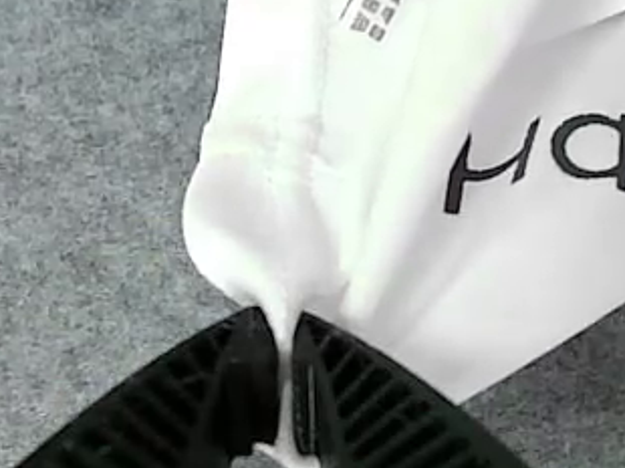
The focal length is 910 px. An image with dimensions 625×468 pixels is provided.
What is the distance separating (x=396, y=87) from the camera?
0.569 ft

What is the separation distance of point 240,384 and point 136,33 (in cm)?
11.8

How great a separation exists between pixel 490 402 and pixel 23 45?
0.157 meters

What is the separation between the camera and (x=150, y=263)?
0.794 ft

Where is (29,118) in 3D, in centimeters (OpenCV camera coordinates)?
(-7.0, -2.9, 22.5)

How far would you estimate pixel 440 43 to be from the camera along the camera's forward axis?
16.8cm

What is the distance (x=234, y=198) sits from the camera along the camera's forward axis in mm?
167

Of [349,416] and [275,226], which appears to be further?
[275,226]

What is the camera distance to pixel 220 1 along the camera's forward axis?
212 mm

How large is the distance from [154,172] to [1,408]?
0.280 feet

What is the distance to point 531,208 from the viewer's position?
0.596 feet

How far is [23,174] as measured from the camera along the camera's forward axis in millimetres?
232

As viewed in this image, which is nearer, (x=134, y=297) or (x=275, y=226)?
(x=275, y=226)

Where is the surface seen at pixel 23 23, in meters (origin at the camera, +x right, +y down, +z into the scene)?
(-0.069, -0.050, 0.215)

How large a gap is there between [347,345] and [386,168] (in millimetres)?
50

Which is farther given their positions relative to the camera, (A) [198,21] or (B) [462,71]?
(A) [198,21]

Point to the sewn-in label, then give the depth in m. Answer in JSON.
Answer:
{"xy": [388, 3], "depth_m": 0.175}

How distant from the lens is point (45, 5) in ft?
0.699
